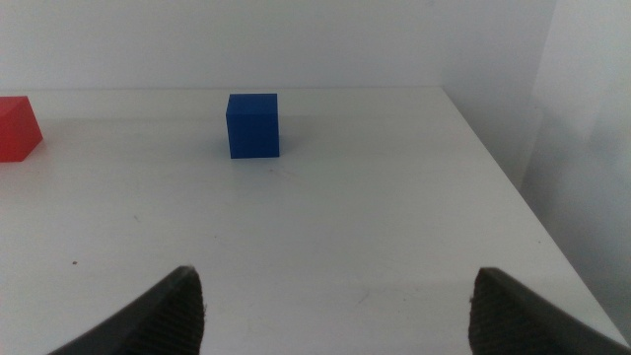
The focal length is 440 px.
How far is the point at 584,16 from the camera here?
55.2 centimetres

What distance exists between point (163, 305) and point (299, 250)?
0.855 feet

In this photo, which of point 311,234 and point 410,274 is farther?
point 311,234

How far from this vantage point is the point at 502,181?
43.6 centimetres

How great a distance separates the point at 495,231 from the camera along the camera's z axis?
1.221ft

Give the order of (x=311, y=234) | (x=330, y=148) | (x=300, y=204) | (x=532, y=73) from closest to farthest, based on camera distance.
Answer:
(x=311, y=234) < (x=300, y=204) < (x=330, y=148) < (x=532, y=73)

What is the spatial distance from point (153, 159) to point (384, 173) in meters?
0.241

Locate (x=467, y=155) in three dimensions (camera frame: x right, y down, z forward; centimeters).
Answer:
(17.1, -2.6, 48.1)

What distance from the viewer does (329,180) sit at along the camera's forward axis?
1.432ft

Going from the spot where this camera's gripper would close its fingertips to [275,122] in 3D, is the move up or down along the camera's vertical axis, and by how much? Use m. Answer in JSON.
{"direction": "up", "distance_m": 0.090}

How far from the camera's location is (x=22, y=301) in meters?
0.306

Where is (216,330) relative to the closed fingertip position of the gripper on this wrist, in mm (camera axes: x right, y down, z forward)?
(-67, 65, 167)

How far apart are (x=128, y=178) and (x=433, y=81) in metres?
0.446

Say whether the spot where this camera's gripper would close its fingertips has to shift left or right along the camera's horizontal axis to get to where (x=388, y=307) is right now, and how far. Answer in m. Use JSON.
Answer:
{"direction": "right", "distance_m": 0.047}

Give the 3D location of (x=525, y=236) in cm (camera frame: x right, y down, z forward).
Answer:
(17.7, 4.6, 36.7)

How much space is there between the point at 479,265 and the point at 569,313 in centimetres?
6.4

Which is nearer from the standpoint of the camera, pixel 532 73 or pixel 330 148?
pixel 330 148

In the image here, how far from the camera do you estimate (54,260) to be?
34.0 cm

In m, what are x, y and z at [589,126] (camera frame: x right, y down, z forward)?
(0.349, -0.066, 0.557)

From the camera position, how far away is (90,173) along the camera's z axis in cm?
44.6

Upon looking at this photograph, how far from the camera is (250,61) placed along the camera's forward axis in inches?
24.79

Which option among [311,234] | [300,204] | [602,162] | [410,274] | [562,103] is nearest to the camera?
[410,274]

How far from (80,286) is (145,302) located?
0.864ft

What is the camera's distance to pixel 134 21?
0.593 m

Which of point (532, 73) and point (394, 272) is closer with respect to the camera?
point (394, 272)

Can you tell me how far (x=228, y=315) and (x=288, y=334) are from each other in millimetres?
44

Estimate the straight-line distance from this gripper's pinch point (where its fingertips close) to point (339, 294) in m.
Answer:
0.200
